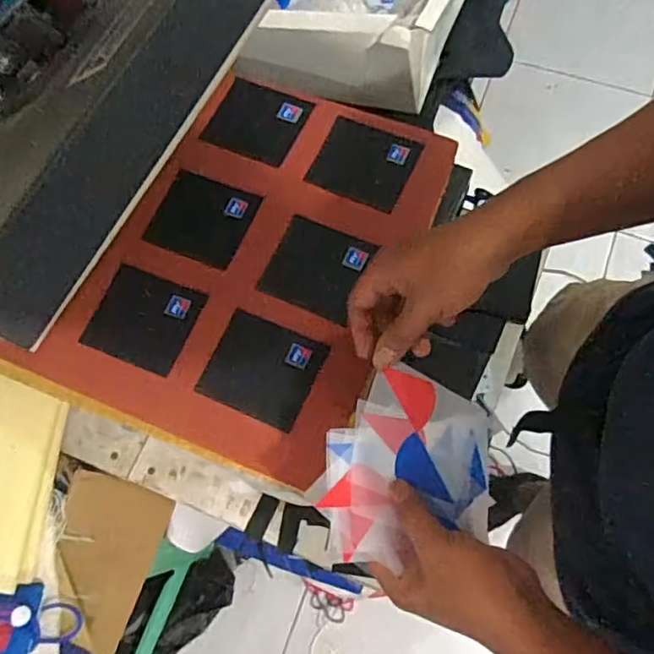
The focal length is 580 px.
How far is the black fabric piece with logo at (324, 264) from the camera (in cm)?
57.0
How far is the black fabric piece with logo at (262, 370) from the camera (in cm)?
54.5
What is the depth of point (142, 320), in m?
0.57
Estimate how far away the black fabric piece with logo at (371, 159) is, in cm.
61.0
